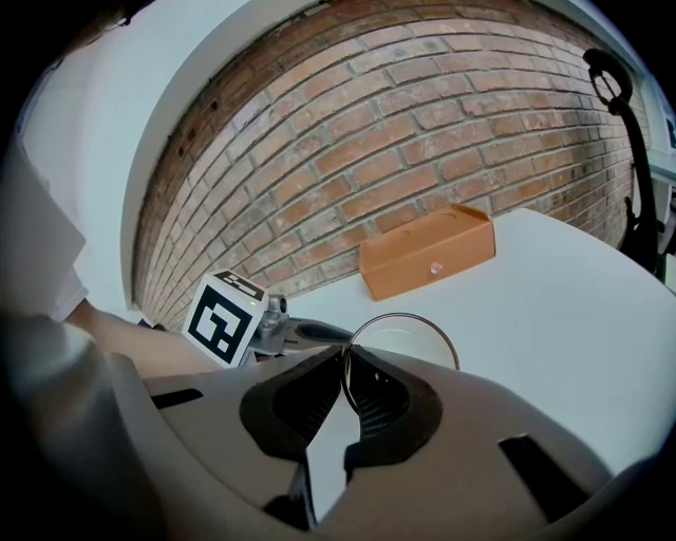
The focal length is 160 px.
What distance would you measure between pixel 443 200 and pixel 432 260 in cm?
18.2

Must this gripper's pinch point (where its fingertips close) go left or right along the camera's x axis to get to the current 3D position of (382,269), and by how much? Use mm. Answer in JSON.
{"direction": "right", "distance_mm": 71}

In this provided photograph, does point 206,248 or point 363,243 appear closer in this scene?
point 363,243

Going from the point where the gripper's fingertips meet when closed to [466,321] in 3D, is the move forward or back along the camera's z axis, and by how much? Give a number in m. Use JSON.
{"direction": "forward", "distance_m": 0.069}

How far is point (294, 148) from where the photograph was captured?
30.3 centimetres

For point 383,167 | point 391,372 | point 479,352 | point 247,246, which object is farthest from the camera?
point 247,246

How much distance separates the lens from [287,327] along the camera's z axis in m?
0.171

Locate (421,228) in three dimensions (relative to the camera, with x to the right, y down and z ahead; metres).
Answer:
(0.158, -0.083, 0.306)

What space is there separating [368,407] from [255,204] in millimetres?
469

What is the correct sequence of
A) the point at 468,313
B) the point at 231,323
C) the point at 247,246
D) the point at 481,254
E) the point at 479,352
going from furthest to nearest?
the point at 247,246 → the point at 481,254 → the point at 468,313 → the point at 479,352 → the point at 231,323

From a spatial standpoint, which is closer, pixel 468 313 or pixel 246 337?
pixel 246 337

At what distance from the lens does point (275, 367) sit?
7.3 centimetres

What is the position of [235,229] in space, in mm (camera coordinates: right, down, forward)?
(-334, -119, 420)

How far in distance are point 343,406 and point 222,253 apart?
56.8 centimetres

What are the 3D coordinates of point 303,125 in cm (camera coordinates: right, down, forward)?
(-9.2, -31.8, 27.5)

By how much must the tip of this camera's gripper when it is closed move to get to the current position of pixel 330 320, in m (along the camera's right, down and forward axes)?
(-0.025, 0.056, 0.220)

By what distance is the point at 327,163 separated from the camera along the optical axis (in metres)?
0.314

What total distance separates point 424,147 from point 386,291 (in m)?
0.315

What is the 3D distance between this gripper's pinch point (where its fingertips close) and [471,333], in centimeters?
17.4

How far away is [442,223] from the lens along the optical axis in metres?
0.281

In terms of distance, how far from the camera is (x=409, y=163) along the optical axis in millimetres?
294

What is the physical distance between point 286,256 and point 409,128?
1.442 feet

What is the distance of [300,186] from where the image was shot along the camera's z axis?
34.5cm

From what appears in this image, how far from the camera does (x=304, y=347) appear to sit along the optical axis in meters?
0.138

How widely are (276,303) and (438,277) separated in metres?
0.260

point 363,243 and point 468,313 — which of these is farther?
point 363,243

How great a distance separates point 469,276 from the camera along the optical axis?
0.230 meters
